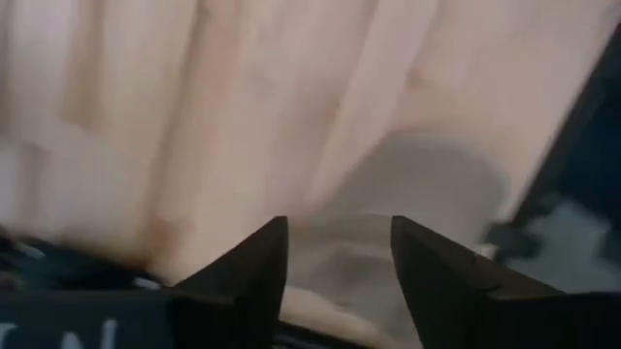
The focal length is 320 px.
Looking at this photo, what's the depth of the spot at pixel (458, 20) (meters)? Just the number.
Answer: 0.269
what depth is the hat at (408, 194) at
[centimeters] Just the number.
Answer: 31.2
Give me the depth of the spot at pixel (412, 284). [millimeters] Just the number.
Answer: 89
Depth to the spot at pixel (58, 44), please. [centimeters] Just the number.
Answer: 26.6
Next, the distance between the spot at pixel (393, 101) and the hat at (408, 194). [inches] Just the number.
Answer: 3.6
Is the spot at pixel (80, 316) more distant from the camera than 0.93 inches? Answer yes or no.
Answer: Yes
